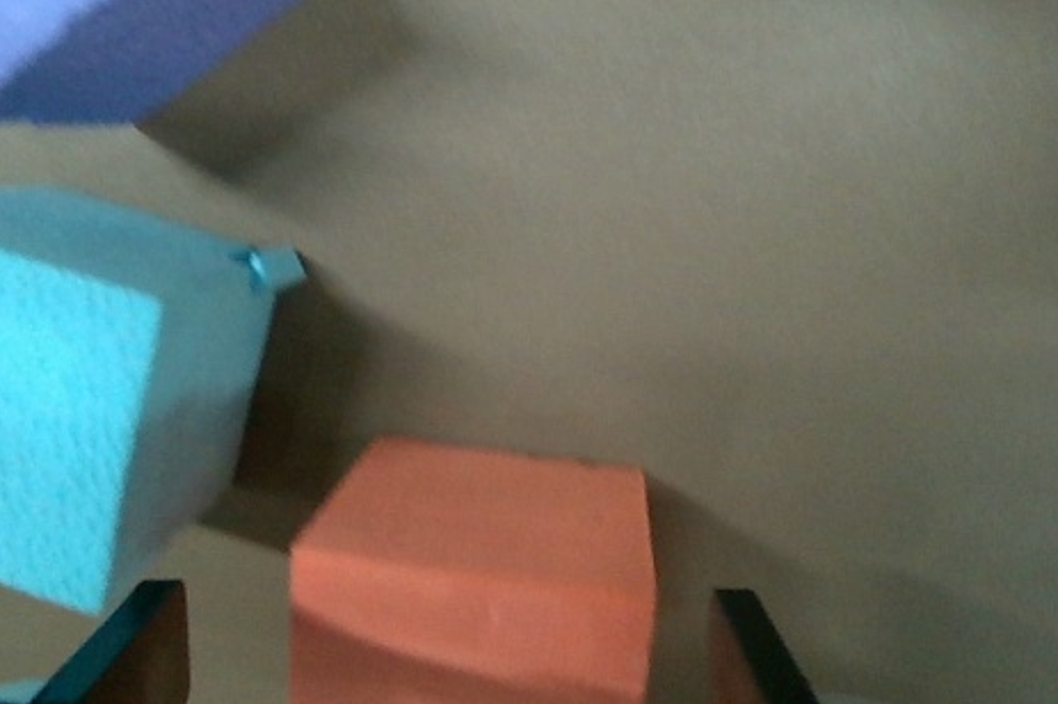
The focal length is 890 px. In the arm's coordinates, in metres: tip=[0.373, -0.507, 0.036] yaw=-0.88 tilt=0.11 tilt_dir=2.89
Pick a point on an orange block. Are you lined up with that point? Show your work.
Orange block: at (476, 586)
Where the gripper would land: (449, 632)
Gap right in the image ≈ 0.008 m
Gap up in the image ≈ 0.017 m
Image right, in the arm's axes = (cos(yaw), sin(yaw)) = (cos(-0.88), sin(-0.88)) = (0.637, -0.771)
Image up, in the arm's axes = (-sin(yaw), cos(yaw)) = (0.771, 0.637)
Move = gap right × image right + gap up × image up = 0.008 × (0.637, -0.771) + 0.017 × (0.771, 0.637) = (0.018, 0.005) m
Goal = tip + move = (0.373, -0.507) + (0.018, 0.005) = (0.391, -0.502) m
Length of the move = √(0.018² + 0.005²) = 0.019 m
Lined up (within 0.02 m)? 0.019 < 0.02, so yes
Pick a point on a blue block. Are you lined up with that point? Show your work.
Blue block: at (37, 355)
Where the gripper would land: (449, 632)
Gap right in the image ≈ -0.065 m
Gap up in the image ≈ 0.056 m
Image right, in the arm's axes = (cos(yaw), sin(yaw)) = (cos(-0.88), sin(-0.88)) = (0.637, -0.771)
Image up, in the arm's axes = (-sin(yaw), cos(yaw)) = (0.771, 0.637)
Move = gap right × image right + gap up × image up = -0.065 × (0.637, -0.771) + 0.056 × (0.771, 0.637) = (0.002, 0.086) m
Goal = tip + move = (0.373, -0.507) + (0.002, 0.086) = (0.375, -0.421) m
Length of the move = √(0.002² + 0.086²) = 0.086 m
Lined up (within 0.02 m)? 0.086 ≥ 0.02, so no
